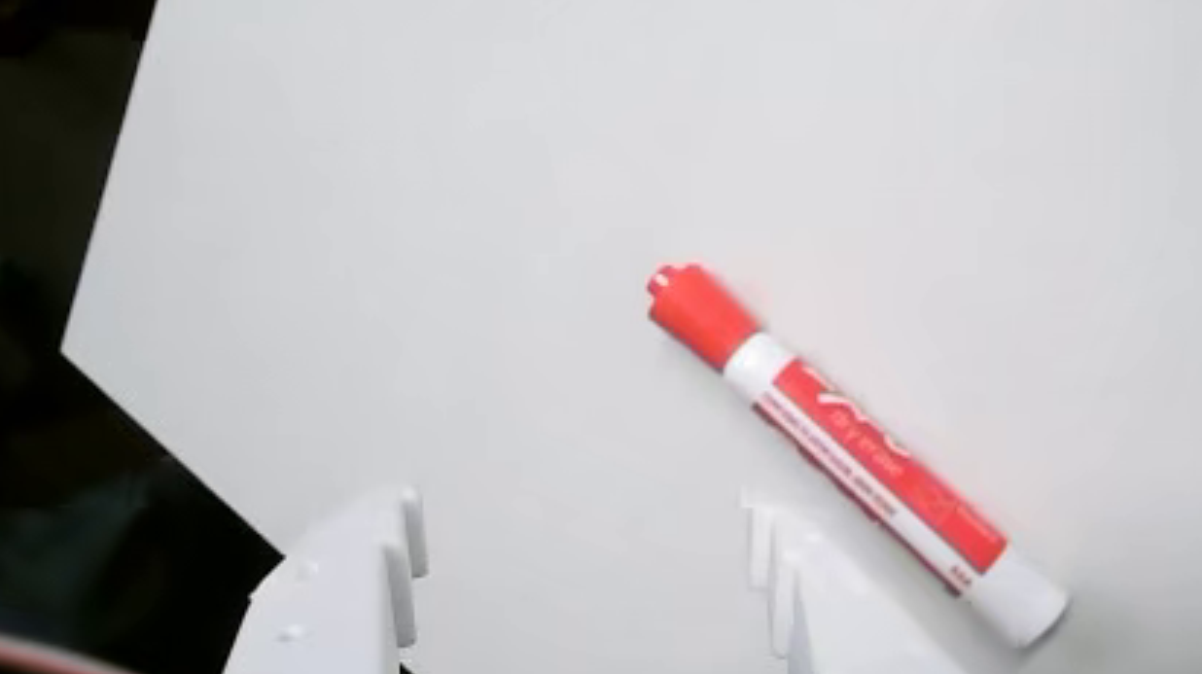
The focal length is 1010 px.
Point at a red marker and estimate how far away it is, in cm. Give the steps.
Pixel: (862, 456)
Opposite edges: (658, 272), (1052, 628)
Size in the image = sqrt((1052 - 658)^2 + (628 - 272)^2) = 531 px
True size ≈ 12.1 cm
Depth = focal length * true size / size in the image = 1010 * 12.1 / 531 = 23.0 cm
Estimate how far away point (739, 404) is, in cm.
26.0
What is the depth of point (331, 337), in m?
0.319
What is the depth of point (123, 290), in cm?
36.0
